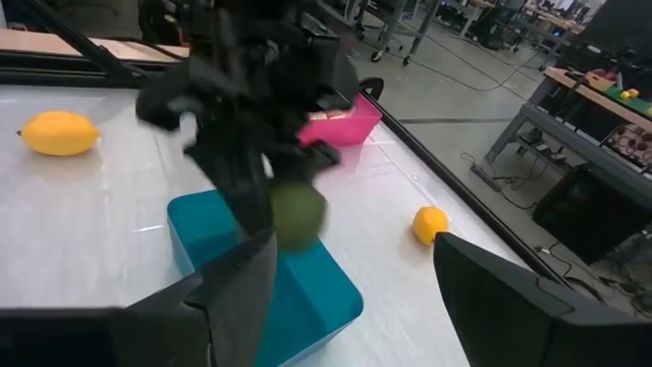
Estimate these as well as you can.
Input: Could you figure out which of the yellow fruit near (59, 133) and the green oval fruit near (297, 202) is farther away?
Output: It's the yellow fruit.
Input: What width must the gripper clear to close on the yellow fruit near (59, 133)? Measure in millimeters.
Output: Looks like 51 mm.
